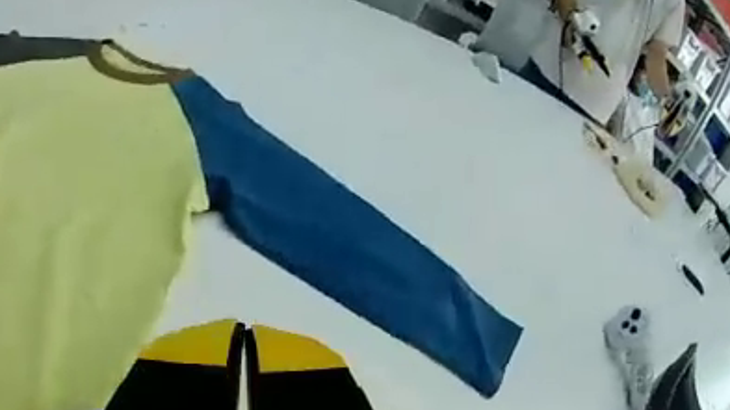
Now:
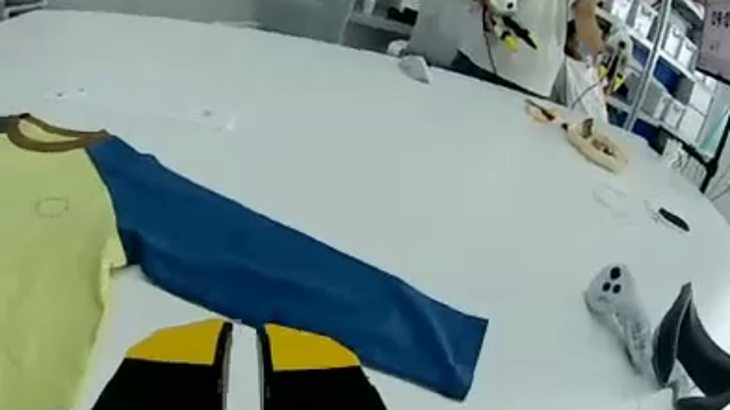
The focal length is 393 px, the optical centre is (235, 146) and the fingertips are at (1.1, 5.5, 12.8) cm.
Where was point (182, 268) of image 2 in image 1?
[265, 221]
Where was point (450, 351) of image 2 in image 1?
[487, 349]
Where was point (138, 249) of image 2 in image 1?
[224, 195]
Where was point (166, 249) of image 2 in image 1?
[250, 200]
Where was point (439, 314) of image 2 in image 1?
[482, 311]
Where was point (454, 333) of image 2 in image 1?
[492, 332]
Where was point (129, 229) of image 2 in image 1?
[215, 174]
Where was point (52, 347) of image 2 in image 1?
[127, 288]
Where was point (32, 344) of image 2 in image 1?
[105, 281]
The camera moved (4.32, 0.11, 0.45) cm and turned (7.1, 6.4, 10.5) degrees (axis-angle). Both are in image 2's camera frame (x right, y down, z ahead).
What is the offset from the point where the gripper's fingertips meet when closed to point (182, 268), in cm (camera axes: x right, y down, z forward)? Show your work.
Same point in image 1: (265, 221)
Lens distortion: small
Corrected for the turn = (265, 221) rotated by (-7.1, -6.4, -10.5) degrees = (240, 269)
Shift in x = 240 - 182 = 58 px
Pixels from centre = 240 - 235 = 5 px
Depth = (focal length × move right - pixels from centre × move ahead) / shift = (393 × 4.32 - 5 × 0.45) / 58 = (1697.76 - 2.25) / 58 = 1695.51 / 58 = 29.2 cm
Right of the camera ≈ -4.1 cm
Down from the camera ≈ 9.4 cm
From the fingertips = (right, down, depth) - fingertips = (-4.1, 9.4, 29.2) - (1.1, 5.5, 12.8) = (-5.2, 3.9, 16.4) cm
Would closing now pinch that exact spot? no
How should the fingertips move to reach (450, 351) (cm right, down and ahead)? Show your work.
Same point in image 1: (487, 349)
Lens distortion: too large to triangulate
Estimated depth ≈ 23.7 cm
Right of the camera ≈ 16.3 cm
Down from the camera ≈ 15.6 cm
From the fingertips = (right, down, depth) - fingertips = (16.3, 15.6, 23.7) - (1.1, 5.5, 12.8) = (15.2, 10.1, 10.9) cm
Would closing now pinch that exact spot? no
